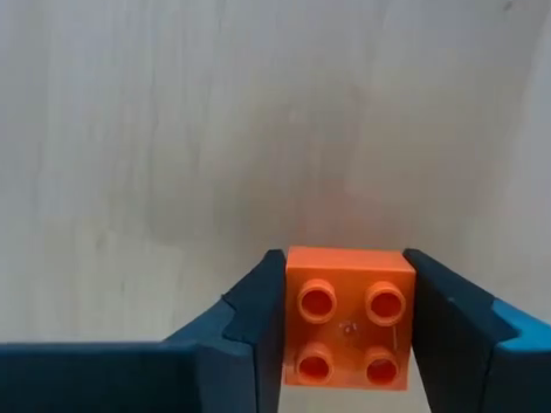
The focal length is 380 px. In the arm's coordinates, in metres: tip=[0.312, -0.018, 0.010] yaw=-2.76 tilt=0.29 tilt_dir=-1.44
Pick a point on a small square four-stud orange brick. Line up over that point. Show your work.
Small square four-stud orange brick: pixel (350, 317)
Spot straight below the gripper: (344, 272)
Offset right in the picture: about -0.002 m
Offset up in the picture: about -0.006 m
Picture right, in the arm's axes = (cos(yaw), sin(yaw)) = (cos(-2.76), sin(-2.76)) = (-0.928, -0.372)
Picture up, in the arm's axes = (-sin(yaw), cos(yaw)) = (0.372, -0.928)
Move = offset right * picture right + offset up * picture up = -0.002 * (-0.928, -0.372) + (-0.006) * (0.372, -0.928) = (0.000, 0.006) m
New position = tip + move = (0.312, -0.018) + (0.000, 0.006) = (0.312, -0.012) m
Length of the move = sqrt(0.000^2 + 0.006^2) = 0.006 m
Lined up before moving (within 0.02 m)? 0.006 < 0.02, so yes
